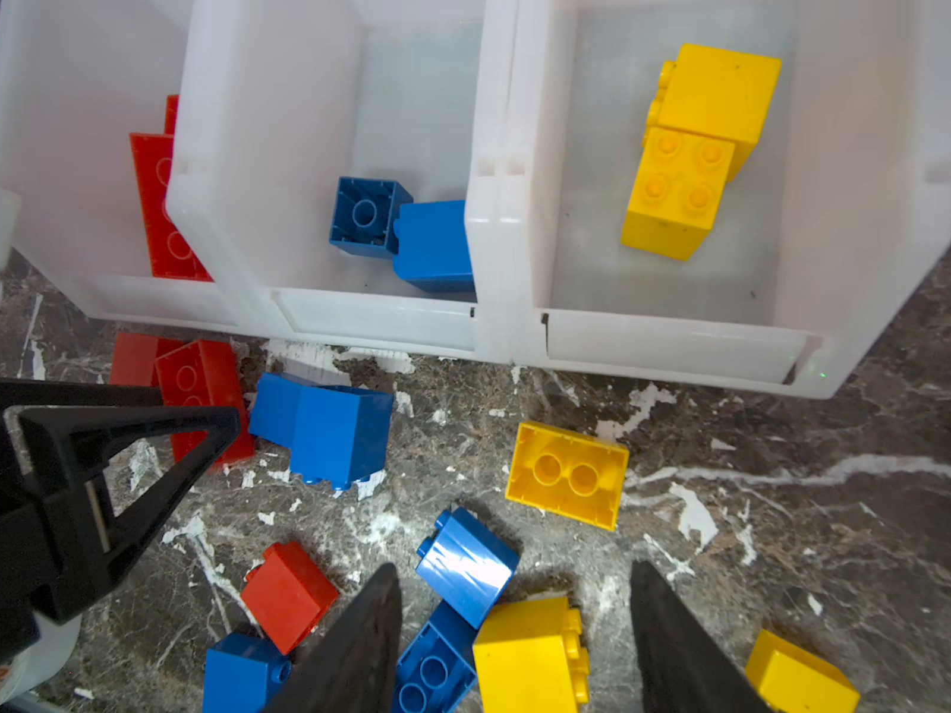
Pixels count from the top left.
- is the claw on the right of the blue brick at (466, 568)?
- yes
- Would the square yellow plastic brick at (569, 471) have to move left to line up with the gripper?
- yes
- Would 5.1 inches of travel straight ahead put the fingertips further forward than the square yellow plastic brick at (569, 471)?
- yes
